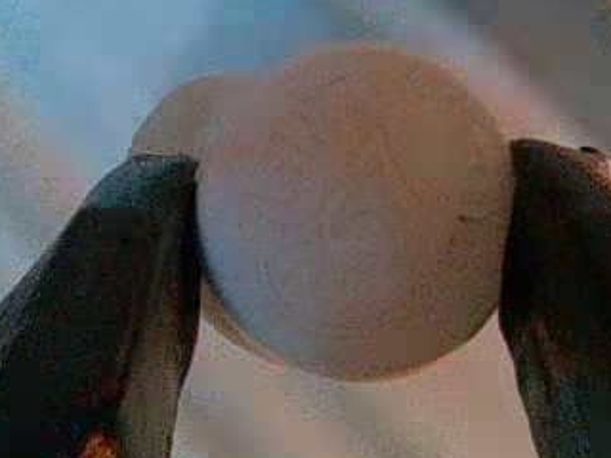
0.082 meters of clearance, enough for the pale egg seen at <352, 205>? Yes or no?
yes
